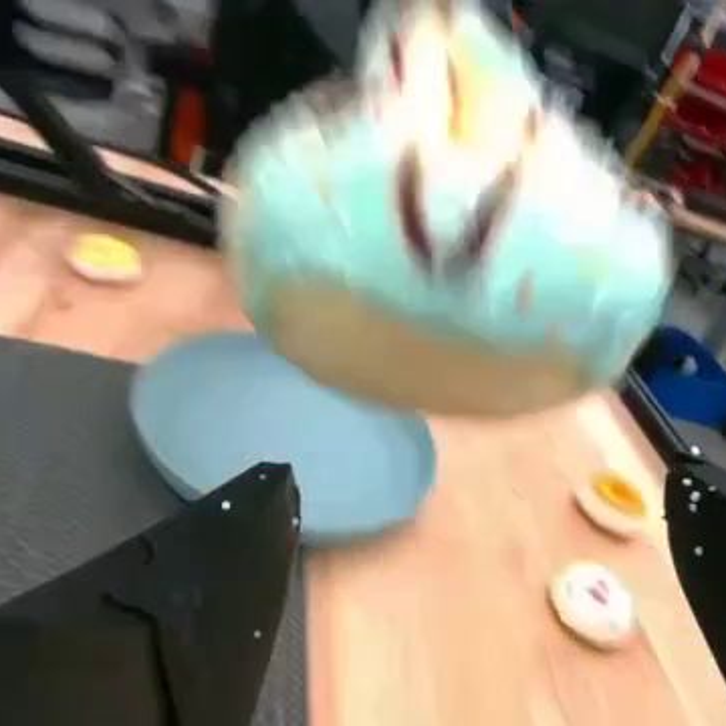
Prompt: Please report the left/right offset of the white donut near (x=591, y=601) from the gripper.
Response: For the white donut near (x=591, y=601): 8.1 cm right.

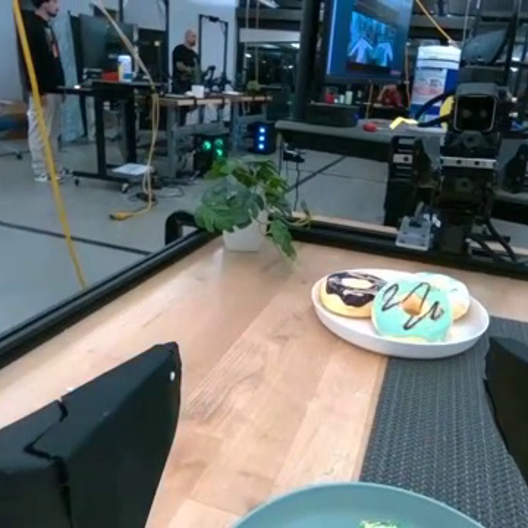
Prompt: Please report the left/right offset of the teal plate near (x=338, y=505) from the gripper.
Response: For the teal plate near (x=338, y=505): 2.1 cm right.

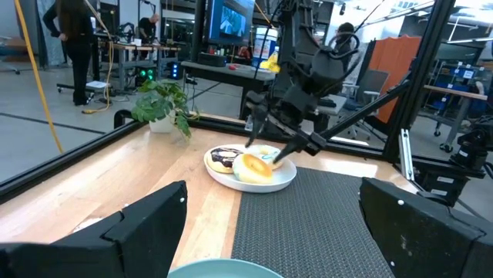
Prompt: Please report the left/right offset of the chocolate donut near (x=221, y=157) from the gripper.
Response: For the chocolate donut near (x=221, y=157): 6.7 cm left.

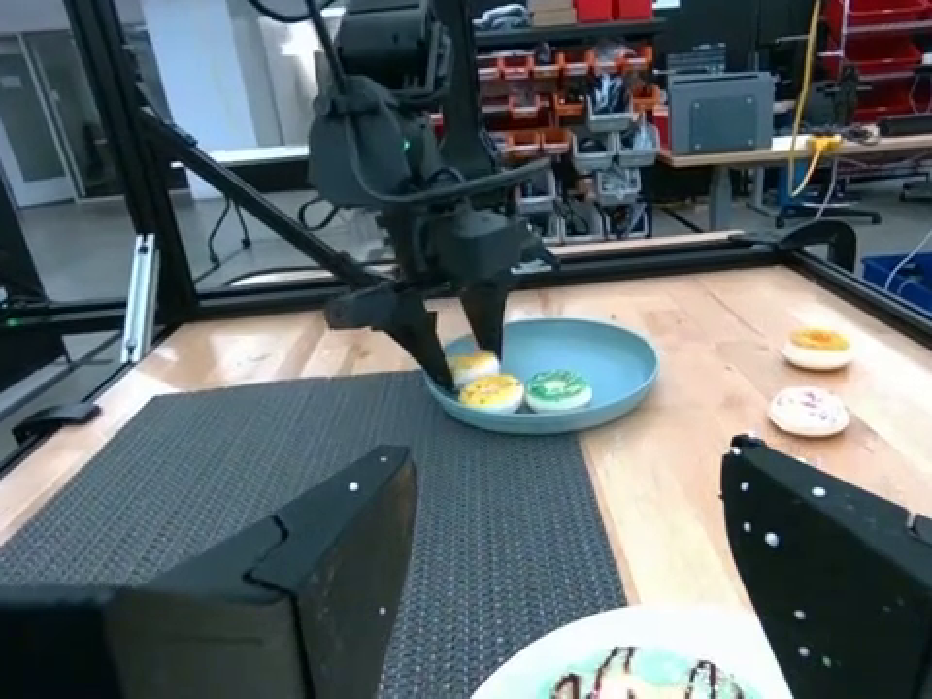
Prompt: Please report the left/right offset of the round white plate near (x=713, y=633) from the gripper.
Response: For the round white plate near (x=713, y=633): 6.9 cm right.

